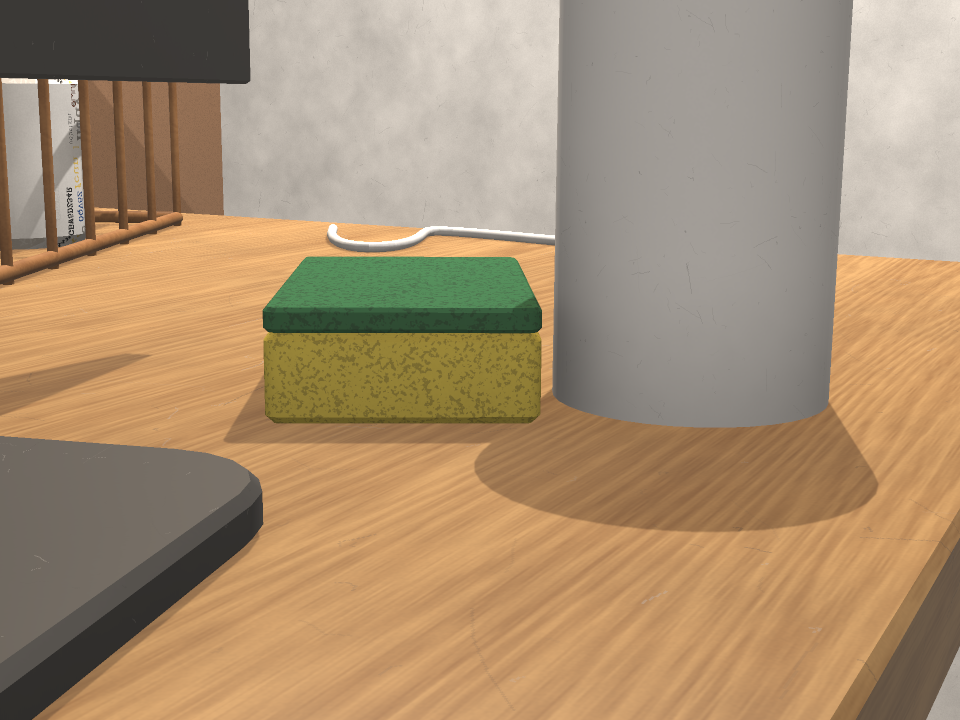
<question>What's nearer the camera in this picture, the point at column 795, row 409 or the point at column 724, row 651?</question>
<answer>the point at column 724, row 651</answer>
<question>How much larger is the depth of the mug at pixel column 698, row 208 than that of the point at column 450, row 612? Answer in mm.</question>
<answer>103 mm</answer>
<question>Estimate the true distance between the mug at pixel column 698, row 208 and the sponge at pixel column 403, row 342. Answer in mm.</question>
<answer>75 mm</answer>
<question>Compare the depth of the sponge at pixel column 403, row 342 and the point at column 95, row 89; which is closer to the camera?</question>
<answer>the sponge at pixel column 403, row 342</answer>
